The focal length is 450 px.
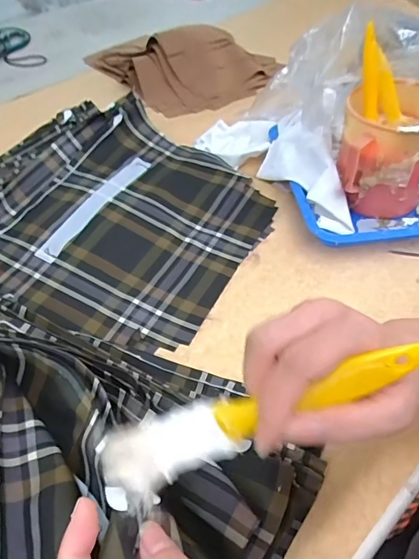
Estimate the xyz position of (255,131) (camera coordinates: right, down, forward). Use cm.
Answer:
(7.0, -22.5, 70.0)

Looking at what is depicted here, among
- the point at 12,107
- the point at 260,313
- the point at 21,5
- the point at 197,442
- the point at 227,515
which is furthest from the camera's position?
the point at 21,5

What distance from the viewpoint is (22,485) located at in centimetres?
30.2

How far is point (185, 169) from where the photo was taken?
631 mm

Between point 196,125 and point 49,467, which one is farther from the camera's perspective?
point 196,125

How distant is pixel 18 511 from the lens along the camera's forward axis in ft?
0.948

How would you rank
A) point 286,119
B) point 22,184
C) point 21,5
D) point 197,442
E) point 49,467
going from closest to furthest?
point 197,442
point 49,467
point 22,184
point 286,119
point 21,5

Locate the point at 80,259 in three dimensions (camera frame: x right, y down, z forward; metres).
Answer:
(-0.146, -0.023, 0.508)

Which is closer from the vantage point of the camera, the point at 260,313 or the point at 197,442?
the point at 197,442

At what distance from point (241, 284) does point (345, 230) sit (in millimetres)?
143

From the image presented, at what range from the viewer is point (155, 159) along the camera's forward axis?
0.633 metres

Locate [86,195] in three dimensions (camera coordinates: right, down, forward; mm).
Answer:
(-156, -106, 568)

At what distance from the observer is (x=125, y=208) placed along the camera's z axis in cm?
56.0

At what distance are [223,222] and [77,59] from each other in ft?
2.017

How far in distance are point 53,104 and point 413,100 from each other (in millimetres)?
579

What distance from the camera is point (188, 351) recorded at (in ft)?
1.458

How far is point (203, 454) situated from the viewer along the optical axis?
8.99 inches

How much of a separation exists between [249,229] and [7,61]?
27.74 inches

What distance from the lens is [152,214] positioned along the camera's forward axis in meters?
0.562

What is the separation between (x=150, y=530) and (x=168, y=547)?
14 mm

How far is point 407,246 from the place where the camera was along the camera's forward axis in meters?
0.534

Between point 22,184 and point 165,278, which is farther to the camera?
point 22,184

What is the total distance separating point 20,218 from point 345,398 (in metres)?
0.460
